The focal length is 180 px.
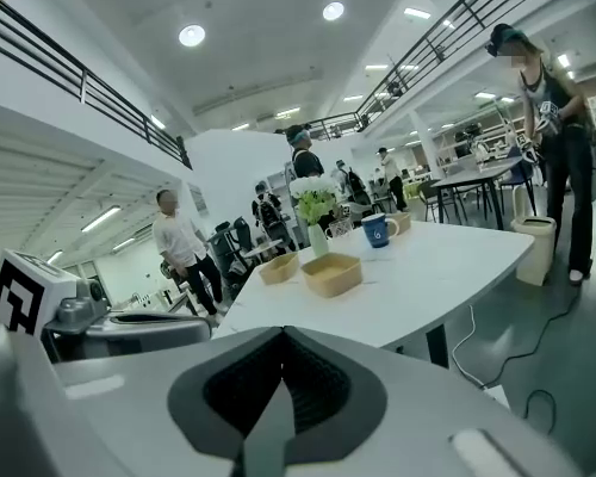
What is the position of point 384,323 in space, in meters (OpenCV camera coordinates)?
(0.127, 0.123, 0.236)

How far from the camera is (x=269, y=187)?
4.060 m

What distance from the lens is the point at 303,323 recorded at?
0.311 meters

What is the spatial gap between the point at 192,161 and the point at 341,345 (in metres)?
5.006

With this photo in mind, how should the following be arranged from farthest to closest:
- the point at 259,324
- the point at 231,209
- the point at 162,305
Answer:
the point at 231,209 > the point at 162,305 > the point at 259,324

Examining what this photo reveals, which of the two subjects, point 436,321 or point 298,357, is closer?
point 298,357

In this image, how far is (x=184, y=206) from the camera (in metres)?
3.166

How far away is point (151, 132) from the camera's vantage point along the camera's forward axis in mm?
2605

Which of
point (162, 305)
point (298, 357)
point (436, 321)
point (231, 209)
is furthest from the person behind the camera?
point (231, 209)

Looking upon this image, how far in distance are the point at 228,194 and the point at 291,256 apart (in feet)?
12.477

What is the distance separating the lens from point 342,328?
0.263 meters

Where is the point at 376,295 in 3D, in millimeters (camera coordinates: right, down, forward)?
(145, 104, 313)

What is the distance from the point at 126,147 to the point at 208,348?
9.658ft

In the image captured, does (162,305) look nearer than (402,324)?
No

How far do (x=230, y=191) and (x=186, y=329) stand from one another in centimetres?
430.3

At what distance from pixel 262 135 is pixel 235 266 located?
3.357m

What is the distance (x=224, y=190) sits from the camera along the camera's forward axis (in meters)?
3.967

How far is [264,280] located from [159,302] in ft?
6.162

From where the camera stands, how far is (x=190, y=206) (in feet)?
10.519

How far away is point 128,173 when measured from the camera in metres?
2.008

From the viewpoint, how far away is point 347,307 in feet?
1.028

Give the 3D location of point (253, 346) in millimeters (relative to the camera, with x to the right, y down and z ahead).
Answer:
(-21, 52, 77)
